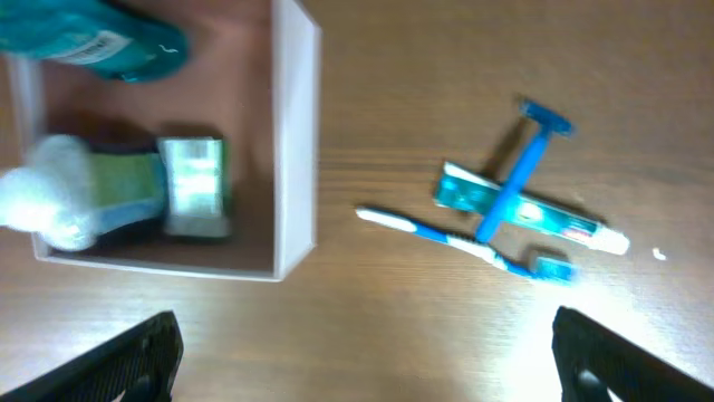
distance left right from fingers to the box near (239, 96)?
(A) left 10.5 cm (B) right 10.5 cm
A
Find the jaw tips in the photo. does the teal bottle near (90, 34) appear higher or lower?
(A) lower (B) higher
B
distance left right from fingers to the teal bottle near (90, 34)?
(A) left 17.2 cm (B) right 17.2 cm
A
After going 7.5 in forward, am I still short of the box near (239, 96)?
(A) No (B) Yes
B
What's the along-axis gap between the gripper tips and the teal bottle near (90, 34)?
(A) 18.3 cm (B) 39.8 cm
A
